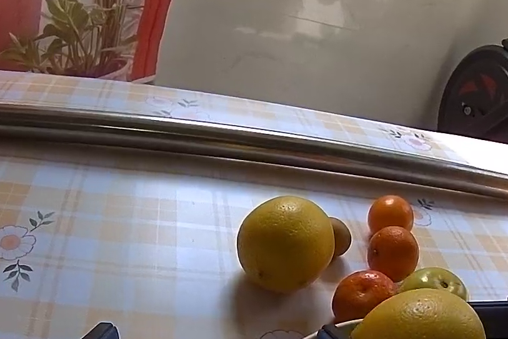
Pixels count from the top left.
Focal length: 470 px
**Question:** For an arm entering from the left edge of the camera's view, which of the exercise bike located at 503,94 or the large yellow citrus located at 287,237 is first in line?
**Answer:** the large yellow citrus

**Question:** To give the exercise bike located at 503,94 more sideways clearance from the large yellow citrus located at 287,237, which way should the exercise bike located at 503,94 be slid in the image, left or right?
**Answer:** right

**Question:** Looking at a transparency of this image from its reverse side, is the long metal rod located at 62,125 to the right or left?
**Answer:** right

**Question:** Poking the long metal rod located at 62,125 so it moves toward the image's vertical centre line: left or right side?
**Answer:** left

